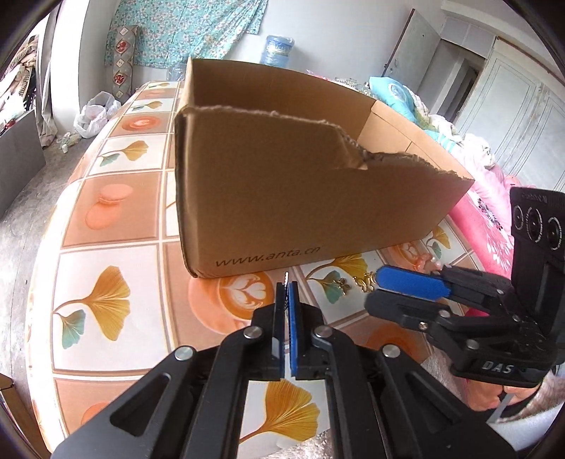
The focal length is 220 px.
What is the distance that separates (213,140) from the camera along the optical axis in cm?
6.5

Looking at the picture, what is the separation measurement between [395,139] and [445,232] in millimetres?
167

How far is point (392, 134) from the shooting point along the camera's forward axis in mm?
277

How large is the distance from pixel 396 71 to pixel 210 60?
2.841 metres

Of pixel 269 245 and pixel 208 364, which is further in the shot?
pixel 269 245

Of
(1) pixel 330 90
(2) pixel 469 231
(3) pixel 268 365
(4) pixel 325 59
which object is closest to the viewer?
(3) pixel 268 365

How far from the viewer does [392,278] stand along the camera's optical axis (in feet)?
0.441

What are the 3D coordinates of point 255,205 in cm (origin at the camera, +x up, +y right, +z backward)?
(1.5, -1.2, -9.8)

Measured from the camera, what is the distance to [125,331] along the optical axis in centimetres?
9.7

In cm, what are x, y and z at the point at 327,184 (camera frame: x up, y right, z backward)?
(2.6, 2.2, -10.2)

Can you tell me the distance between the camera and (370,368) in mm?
64

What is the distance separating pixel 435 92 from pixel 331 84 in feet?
11.447

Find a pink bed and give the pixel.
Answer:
(487,219)

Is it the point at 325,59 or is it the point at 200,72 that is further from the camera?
the point at 325,59

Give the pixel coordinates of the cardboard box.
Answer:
(300, 198)

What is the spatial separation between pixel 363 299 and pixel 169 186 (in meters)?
0.203

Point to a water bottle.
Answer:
(279, 49)

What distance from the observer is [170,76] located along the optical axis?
1.238 meters

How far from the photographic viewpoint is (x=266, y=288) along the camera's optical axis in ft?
0.491

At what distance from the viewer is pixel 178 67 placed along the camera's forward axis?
47.56 inches
